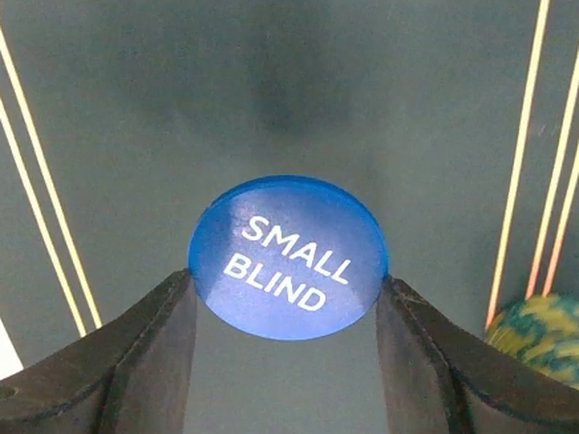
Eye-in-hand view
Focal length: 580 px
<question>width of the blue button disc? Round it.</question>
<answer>I'd estimate 5 cm.</answer>
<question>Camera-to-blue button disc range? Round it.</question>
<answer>The camera is 13 cm from the blue button disc.</answer>
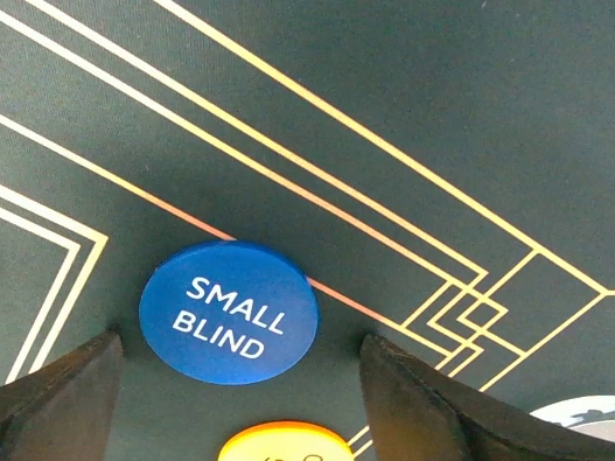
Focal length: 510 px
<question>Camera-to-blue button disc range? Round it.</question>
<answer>The camera is 13 cm from the blue button disc.</answer>
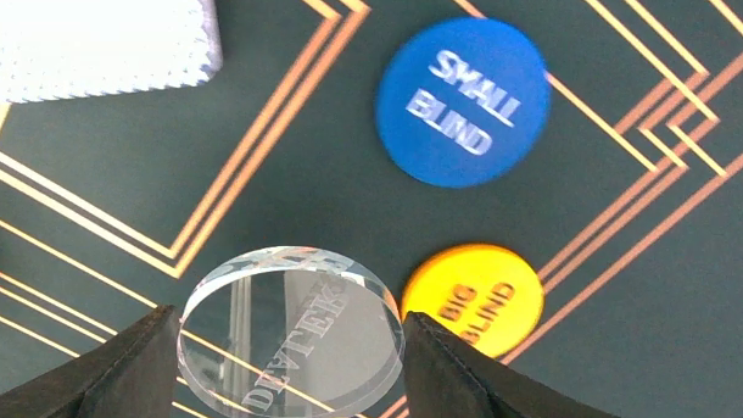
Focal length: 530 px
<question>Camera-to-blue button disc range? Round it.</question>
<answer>The camera is 15 cm from the blue button disc.</answer>
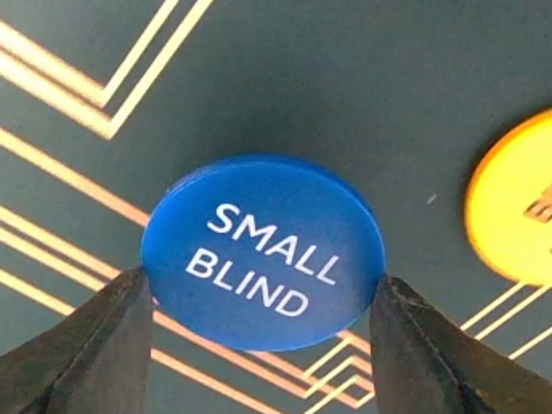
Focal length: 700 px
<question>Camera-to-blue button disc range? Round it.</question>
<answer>The camera is 14 cm from the blue button disc.</answer>
